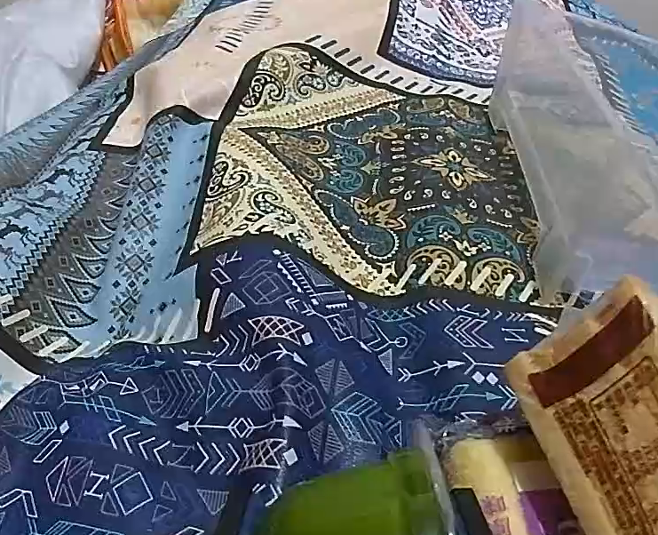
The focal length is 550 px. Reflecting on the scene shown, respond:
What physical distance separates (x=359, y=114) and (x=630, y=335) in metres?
0.231

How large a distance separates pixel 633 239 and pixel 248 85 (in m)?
0.203

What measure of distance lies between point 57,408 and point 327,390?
8.6cm

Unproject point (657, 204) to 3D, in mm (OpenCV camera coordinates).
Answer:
(113, -26, 166)

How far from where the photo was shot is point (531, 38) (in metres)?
0.230

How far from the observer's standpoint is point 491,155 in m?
0.278

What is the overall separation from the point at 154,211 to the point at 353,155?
10.2cm

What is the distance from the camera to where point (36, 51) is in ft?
1.996

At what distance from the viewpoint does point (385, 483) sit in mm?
101

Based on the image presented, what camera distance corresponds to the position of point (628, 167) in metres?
0.157

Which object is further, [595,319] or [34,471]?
[34,471]

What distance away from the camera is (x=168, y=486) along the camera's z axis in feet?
0.432

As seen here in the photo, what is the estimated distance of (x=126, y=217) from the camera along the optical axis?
0.230 meters

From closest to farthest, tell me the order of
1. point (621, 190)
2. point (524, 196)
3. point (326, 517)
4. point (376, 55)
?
point (326, 517) < point (621, 190) < point (524, 196) < point (376, 55)

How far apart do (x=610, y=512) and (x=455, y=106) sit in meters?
0.272

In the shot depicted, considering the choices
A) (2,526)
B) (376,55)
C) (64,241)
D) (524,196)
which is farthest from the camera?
(376,55)

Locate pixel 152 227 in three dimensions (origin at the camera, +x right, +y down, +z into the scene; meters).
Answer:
(-0.076, -0.019, 0.229)

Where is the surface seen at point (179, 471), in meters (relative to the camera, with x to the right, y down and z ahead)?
(-0.041, 0.053, 0.135)

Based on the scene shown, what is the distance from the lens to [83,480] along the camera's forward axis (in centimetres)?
13.2

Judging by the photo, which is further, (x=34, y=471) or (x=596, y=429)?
(x=34, y=471)

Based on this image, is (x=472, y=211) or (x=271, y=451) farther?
(x=472, y=211)

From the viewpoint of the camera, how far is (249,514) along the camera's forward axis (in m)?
0.099

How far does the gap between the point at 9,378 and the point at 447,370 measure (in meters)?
0.156
